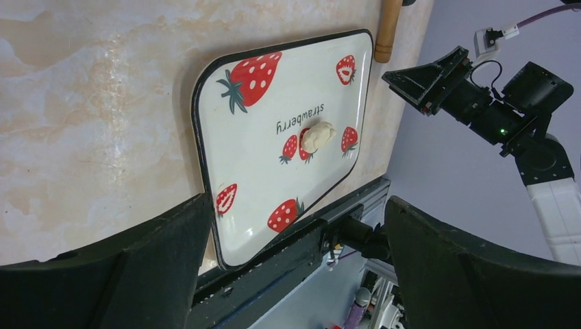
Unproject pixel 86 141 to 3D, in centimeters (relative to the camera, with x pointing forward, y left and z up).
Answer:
(20.7, 14.7, 1.6)

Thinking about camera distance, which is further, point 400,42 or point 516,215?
point 516,215

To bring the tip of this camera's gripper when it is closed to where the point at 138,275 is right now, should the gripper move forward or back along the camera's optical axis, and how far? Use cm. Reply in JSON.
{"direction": "back", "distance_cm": 6.7}

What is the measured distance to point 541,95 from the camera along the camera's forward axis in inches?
14.89

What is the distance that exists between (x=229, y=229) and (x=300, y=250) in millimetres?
224

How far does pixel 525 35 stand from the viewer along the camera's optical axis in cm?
67.0

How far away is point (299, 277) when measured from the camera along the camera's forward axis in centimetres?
57.5

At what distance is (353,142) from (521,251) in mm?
564

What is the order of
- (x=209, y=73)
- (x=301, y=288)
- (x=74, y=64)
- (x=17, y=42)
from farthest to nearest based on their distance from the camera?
(x=301, y=288), (x=209, y=73), (x=74, y=64), (x=17, y=42)

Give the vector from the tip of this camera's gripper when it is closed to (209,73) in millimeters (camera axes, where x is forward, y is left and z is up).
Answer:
(103, 73, 97)

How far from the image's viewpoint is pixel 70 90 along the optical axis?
0.190 meters

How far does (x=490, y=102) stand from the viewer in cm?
42.3

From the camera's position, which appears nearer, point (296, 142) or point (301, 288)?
point (296, 142)

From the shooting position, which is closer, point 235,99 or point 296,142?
point 235,99

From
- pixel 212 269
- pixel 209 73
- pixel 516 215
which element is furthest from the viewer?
pixel 516 215

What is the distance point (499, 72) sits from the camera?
69.6 cm

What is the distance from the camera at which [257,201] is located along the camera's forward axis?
0.391 meters

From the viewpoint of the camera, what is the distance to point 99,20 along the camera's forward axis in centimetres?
18.9

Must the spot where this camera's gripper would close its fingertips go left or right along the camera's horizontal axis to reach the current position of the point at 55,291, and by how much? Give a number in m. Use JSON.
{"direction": "left", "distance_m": 0.045}

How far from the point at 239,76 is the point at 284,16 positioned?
0.091 meters

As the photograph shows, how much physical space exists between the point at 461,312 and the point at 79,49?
0.786 feet

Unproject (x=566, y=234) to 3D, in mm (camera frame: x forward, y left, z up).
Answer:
(423, -391, -101)

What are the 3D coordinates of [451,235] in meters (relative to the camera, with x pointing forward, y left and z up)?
(0.094, -0.050, -0.023)

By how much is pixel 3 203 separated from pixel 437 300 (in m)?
0.242

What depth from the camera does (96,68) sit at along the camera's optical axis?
0.197 m

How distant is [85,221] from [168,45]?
0.492 ft

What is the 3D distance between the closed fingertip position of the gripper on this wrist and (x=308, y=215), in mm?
401
